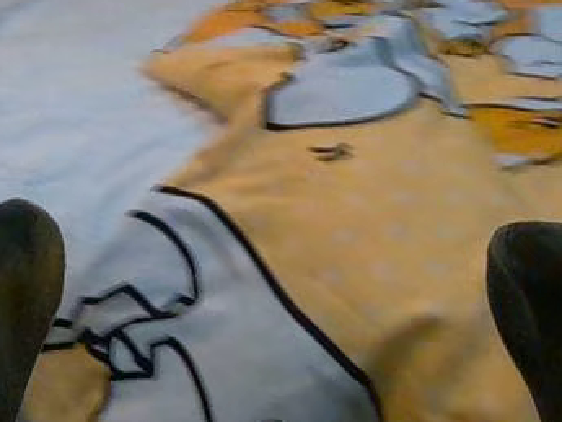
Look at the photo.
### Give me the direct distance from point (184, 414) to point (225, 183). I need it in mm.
147 millimetres

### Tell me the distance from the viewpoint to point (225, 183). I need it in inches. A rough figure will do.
17 inches

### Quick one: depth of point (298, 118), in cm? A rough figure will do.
45 centimetres

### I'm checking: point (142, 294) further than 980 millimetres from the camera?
No

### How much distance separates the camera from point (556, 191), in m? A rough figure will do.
0.46 metres

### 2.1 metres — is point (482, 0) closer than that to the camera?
Yes

